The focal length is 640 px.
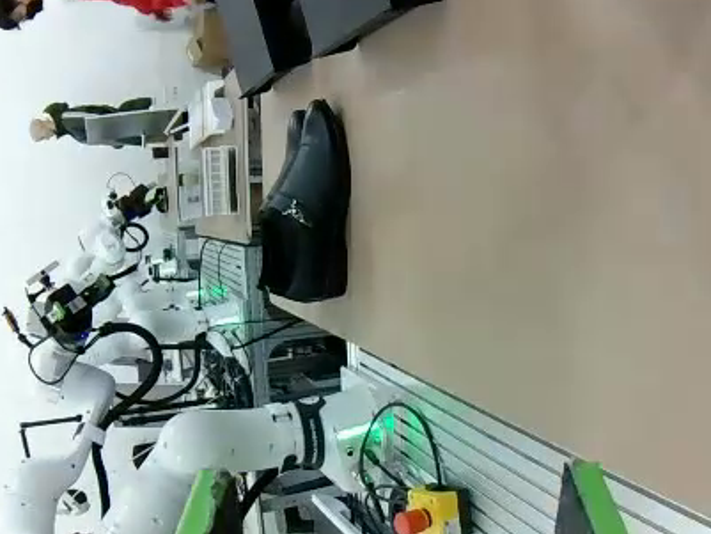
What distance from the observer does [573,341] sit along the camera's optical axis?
46.2 centimetres

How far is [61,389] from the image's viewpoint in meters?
1.102

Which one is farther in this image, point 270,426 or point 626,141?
point 270,426

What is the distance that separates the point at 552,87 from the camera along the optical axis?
462 millimetres

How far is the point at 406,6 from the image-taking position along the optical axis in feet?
1.910

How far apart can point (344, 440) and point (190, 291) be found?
7.042 ft

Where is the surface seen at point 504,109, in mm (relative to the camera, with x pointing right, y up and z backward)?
(124, 134, -522)

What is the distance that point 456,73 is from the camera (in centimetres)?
58.5

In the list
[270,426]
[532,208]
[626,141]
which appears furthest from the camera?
[270,426]

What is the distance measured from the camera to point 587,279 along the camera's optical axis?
1.456 ft

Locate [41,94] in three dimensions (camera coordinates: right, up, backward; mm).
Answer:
(-2658, 1489, -4909)

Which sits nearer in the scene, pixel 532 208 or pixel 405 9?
pixel 532 208

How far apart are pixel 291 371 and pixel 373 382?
1574 mm

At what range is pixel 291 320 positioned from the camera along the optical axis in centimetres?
223.4

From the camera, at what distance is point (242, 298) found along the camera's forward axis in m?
2.248

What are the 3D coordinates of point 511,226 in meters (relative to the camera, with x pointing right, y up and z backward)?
(0.130, 0.035, -0.527)

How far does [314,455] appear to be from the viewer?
3.532 feet

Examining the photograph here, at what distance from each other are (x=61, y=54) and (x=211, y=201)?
3.599 m

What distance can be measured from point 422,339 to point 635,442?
1.014ft

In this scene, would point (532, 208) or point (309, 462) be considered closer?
point (532, 208)

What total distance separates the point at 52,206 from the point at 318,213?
4823 mm

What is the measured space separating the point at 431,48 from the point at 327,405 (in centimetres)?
68.0

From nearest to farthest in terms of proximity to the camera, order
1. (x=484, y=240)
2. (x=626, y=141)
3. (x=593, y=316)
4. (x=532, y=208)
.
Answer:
(x=626, y=141)
(x=593, y=316)
(x=532, y=208)
(x=484, y=240)
